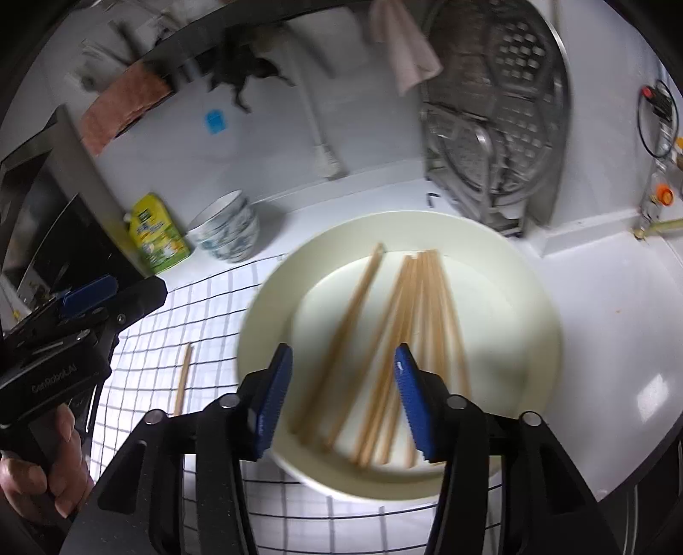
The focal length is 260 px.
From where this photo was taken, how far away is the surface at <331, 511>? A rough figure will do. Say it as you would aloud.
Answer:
Eighteen centimetres
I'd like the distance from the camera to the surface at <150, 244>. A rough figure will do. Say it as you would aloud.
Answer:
Forty-nine centimetres
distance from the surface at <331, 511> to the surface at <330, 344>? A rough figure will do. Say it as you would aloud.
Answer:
Eighteen centimetres
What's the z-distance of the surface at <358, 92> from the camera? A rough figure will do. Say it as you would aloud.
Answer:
Thirty-five centimetres
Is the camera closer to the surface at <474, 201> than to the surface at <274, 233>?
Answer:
Yes
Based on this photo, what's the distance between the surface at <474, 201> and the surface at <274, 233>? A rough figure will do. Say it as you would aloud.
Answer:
Thirty-five centimetres
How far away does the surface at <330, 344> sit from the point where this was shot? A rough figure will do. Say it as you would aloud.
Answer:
Twenty-seven centimetres
